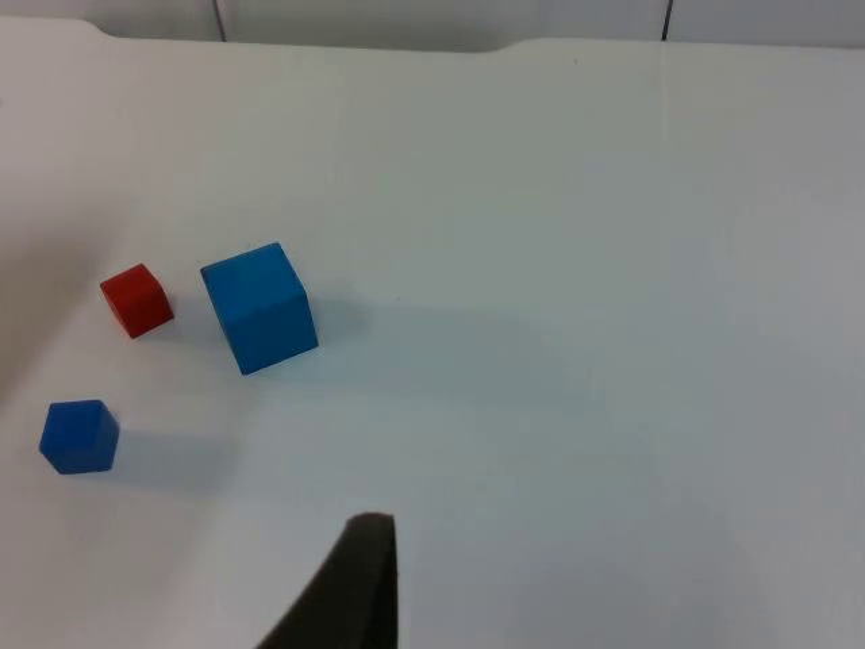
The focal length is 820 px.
| the big blue block span across | 0.050m. |
